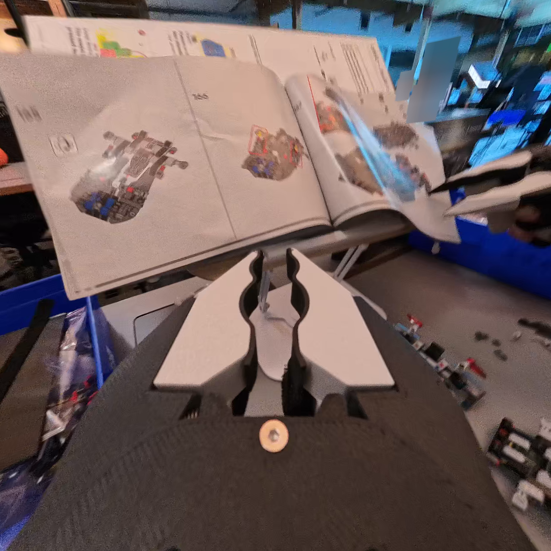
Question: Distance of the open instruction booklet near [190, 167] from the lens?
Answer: 0.215 m

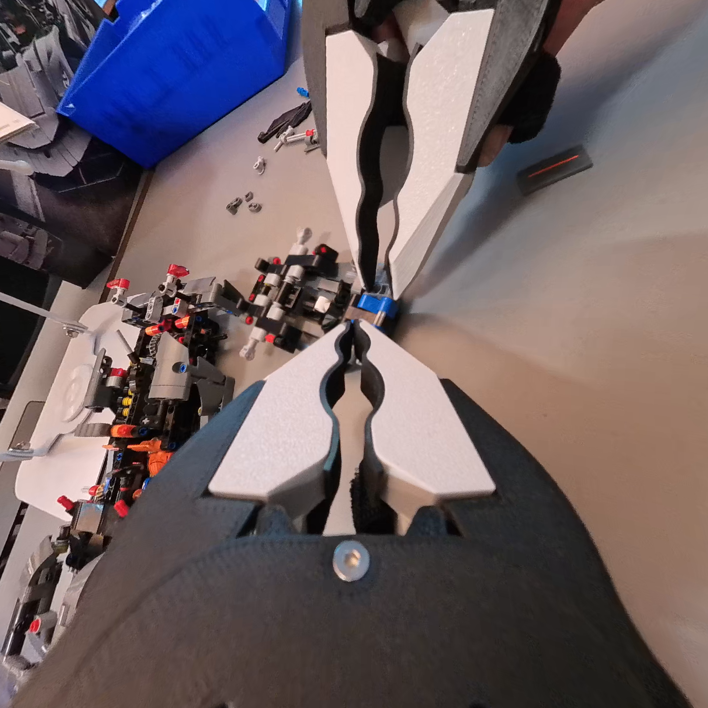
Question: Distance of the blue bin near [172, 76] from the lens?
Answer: 0.340 m

